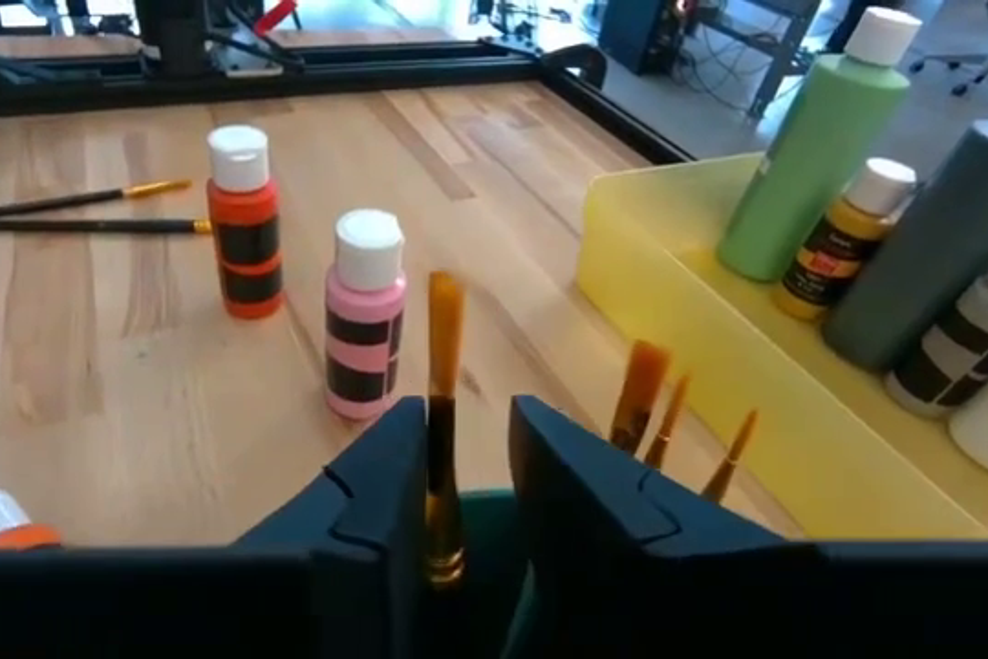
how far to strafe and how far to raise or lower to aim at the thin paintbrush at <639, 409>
Right: 3.0 cm, up: 0.2 cm.
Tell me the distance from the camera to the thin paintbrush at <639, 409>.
About 11.1 cm.
